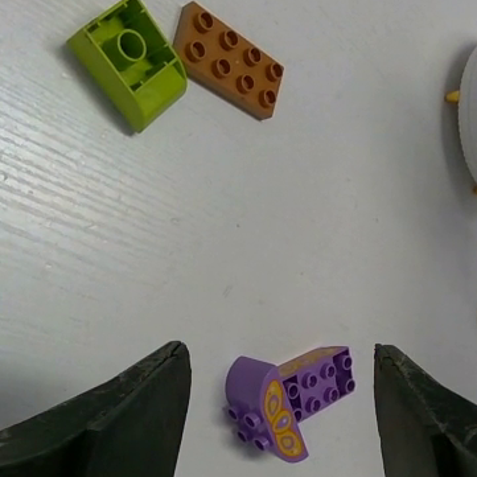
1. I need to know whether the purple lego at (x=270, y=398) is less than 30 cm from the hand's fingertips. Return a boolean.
True
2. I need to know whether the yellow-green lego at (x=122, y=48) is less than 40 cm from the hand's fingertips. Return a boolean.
True
